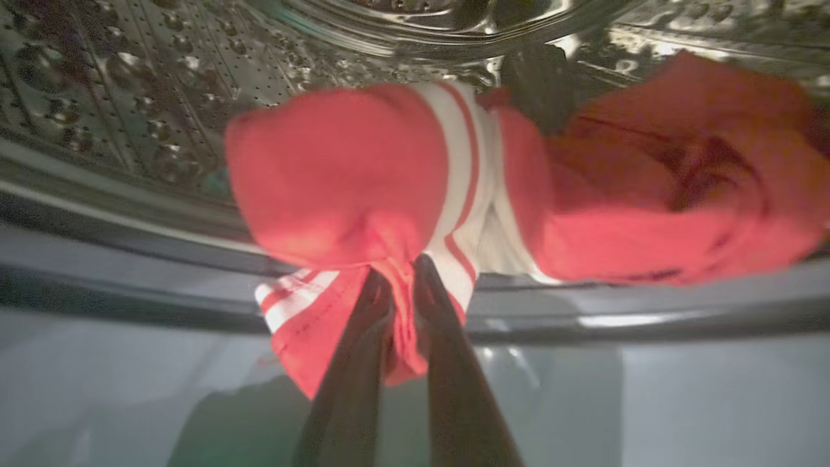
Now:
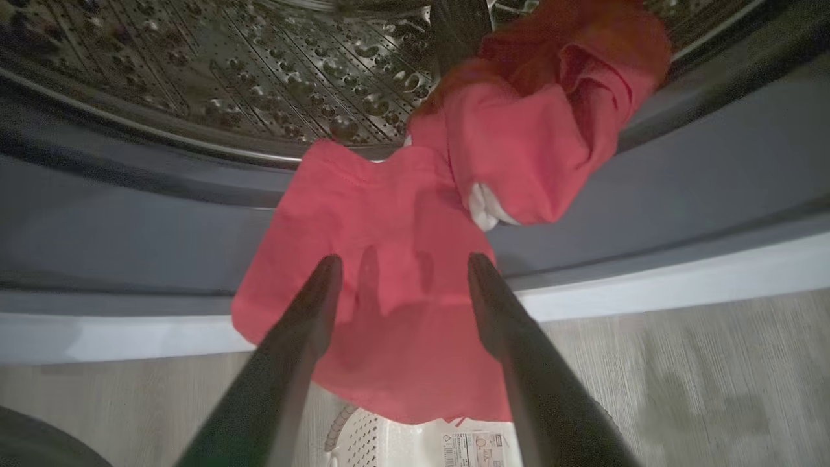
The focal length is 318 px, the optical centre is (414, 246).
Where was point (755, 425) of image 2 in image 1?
out of view
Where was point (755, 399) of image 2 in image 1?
out of view
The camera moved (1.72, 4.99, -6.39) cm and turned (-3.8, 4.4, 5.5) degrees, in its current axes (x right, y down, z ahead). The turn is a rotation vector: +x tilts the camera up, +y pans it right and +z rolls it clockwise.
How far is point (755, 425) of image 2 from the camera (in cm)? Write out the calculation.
Match in image 1: out of view, so can't triangulate
Depth ≈ 45.9 cm
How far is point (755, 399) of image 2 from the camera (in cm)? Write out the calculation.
Match in image 1: out of view, so can't triangulate
Depth ≈ 46.9 cm
